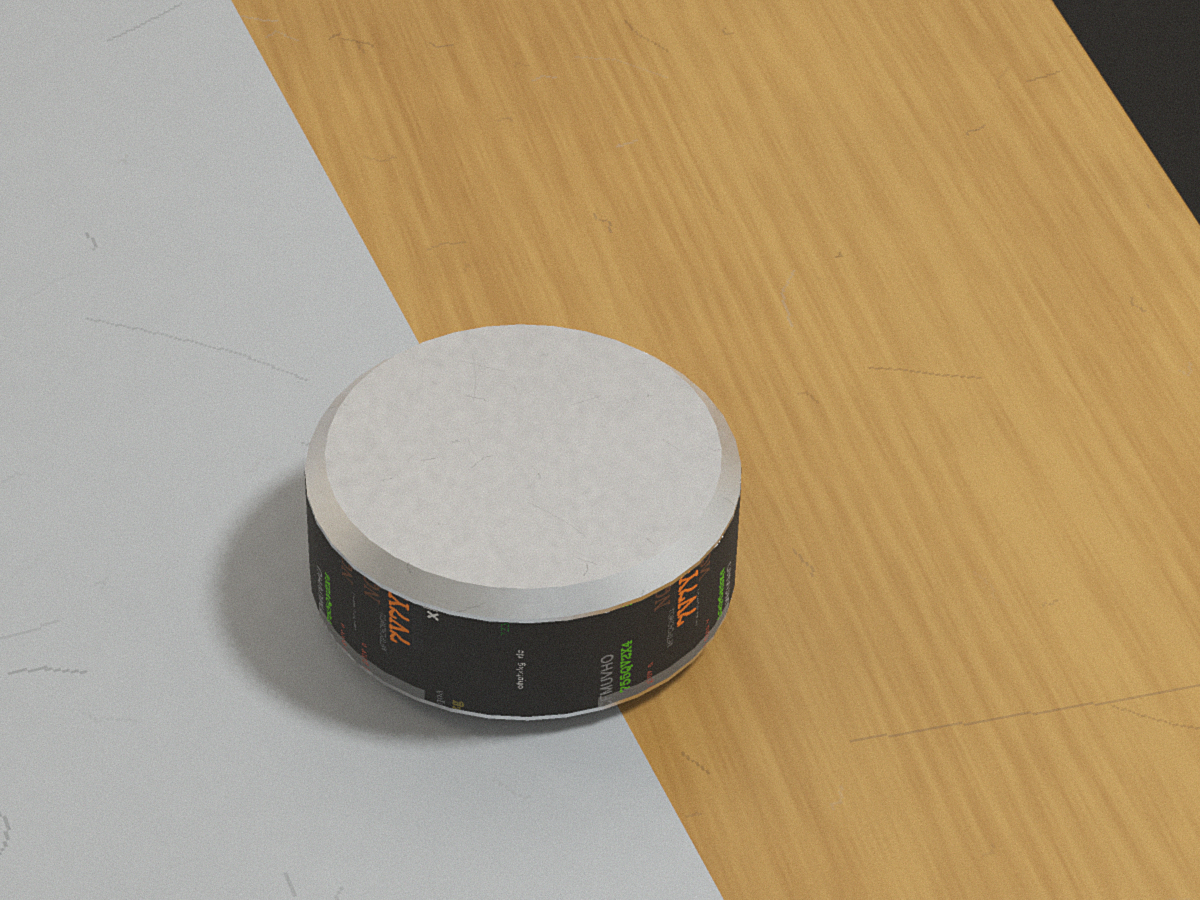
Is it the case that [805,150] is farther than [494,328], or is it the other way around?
[805,150]

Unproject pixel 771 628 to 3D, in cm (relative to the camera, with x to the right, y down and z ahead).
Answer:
(3.4, 3.5, 66.7)

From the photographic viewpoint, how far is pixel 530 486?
0.644 m

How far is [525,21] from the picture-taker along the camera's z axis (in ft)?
2.699

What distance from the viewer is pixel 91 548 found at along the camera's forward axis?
26.75 inches

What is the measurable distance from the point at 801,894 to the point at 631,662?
0.185 ft

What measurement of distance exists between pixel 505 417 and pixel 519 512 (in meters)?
0.028

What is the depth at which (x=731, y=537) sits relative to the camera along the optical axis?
64.9 centimetres

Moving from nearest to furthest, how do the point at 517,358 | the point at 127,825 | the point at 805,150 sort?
the point at 127,825
the point at 517,358
the point at 805,150

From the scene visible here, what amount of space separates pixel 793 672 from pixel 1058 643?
54mm

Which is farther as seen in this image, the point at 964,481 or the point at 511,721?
the point at 964,481

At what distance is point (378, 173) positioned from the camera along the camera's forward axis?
0.776m

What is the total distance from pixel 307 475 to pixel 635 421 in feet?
0.213

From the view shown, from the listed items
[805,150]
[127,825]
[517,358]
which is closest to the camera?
[127,825]

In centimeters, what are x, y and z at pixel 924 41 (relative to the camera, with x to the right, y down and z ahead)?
(7.9, -10.0, 82.0)

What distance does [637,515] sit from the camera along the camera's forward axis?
638mm

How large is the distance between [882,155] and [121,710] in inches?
9.51

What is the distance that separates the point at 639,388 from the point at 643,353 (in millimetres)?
11

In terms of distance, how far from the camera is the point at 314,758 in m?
0.638

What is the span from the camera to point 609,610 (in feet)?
2.053

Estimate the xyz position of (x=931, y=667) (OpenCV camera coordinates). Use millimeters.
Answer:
(65, 43, 659)

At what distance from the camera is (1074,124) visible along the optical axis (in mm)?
795

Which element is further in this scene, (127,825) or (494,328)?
(494,328)
